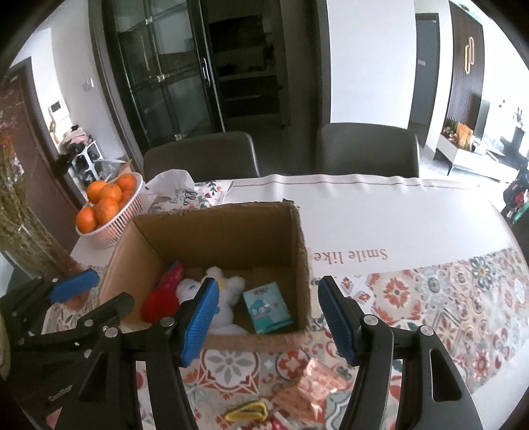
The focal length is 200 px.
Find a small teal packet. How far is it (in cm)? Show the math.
Location: (265, 303)
Endpoints: (250, 314), (284, 302)
Span in pixels = √((284 − 250)² + (314 − 302)²) = 36 px
Actual span ≈ 4.9 cm
Distance from the camera = focal length × actual span / span in pixels = 200 × 4.9 / 36 = 27.2 cm
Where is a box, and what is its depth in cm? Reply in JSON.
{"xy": [256, 242], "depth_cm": 28.4}
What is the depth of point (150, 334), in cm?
6.5
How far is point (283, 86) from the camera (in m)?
1.189
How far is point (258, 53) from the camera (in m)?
2.137
